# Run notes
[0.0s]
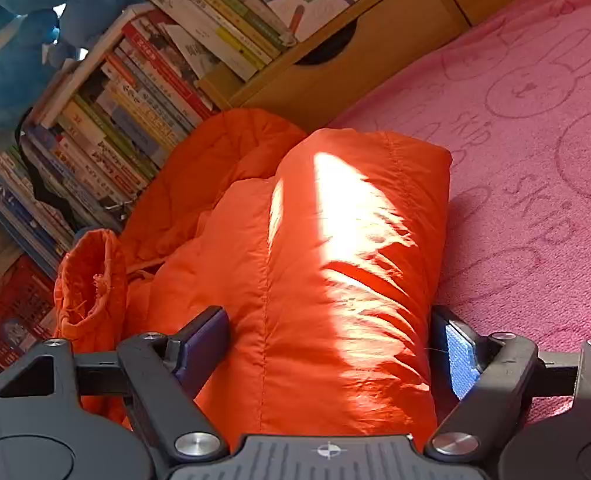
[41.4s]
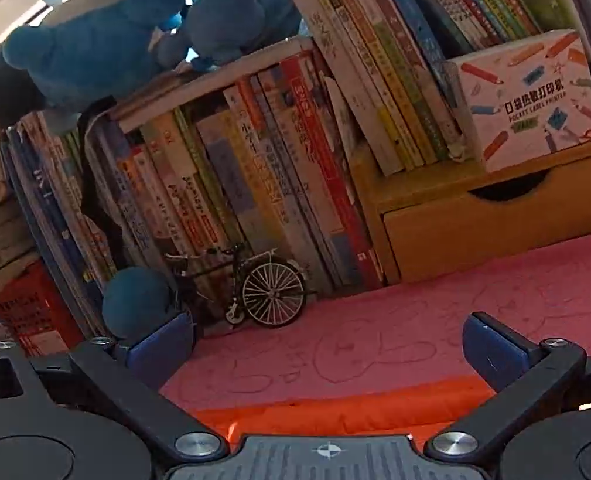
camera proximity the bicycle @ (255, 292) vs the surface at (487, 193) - the surface at (487, 193)
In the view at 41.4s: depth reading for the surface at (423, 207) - 349 millimetres
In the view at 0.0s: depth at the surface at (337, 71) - 392 millimetres
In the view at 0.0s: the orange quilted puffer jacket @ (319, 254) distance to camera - 127 millimetres
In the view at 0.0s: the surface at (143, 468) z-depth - 52 millimetres
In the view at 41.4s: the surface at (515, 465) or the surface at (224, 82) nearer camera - the surface at (515, 465)
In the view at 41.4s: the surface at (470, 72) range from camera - 296 millimetres
